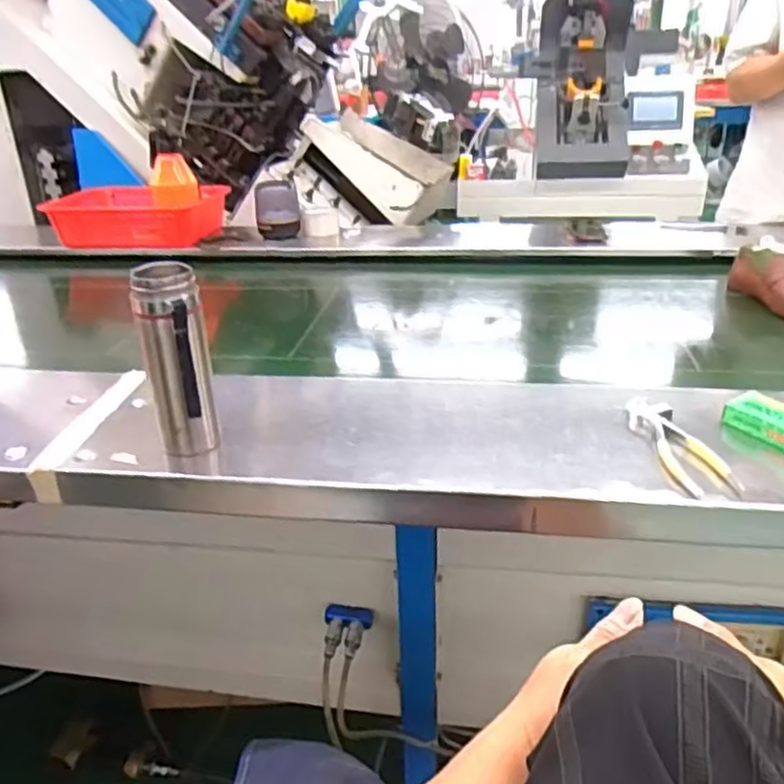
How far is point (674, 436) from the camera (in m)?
0.72
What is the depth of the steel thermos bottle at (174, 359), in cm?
72.9
